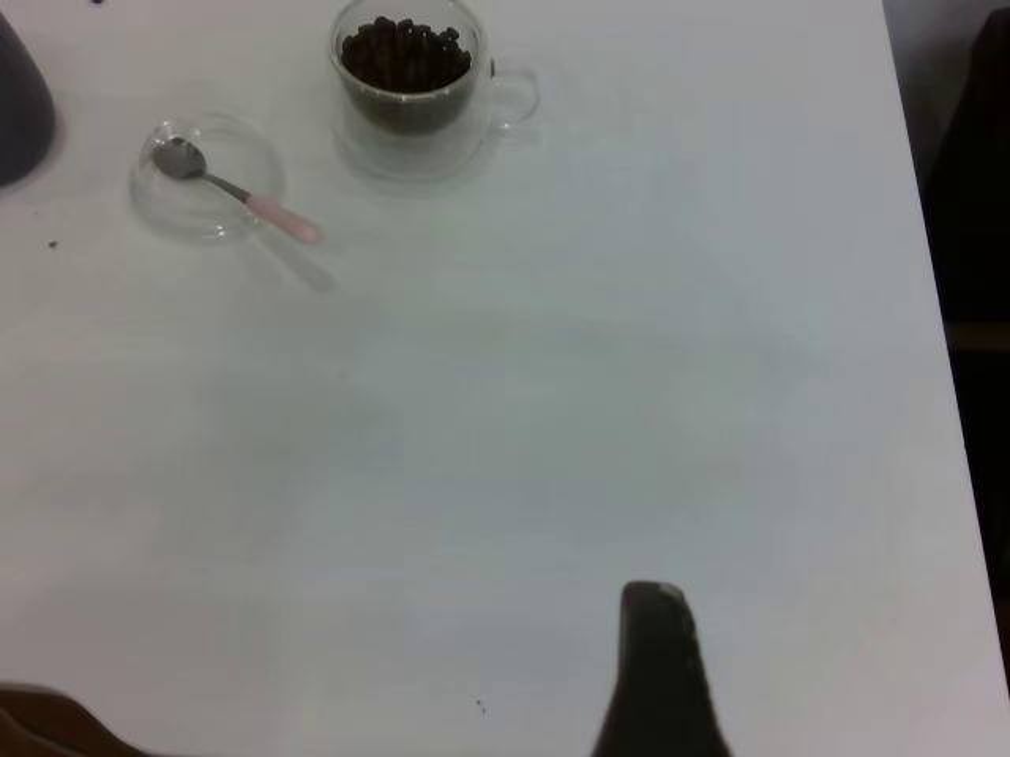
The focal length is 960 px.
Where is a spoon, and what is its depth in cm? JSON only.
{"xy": [177, 156], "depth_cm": 56.5}
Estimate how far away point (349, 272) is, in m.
0.542
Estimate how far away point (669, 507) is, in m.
0.488
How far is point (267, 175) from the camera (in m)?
0.570
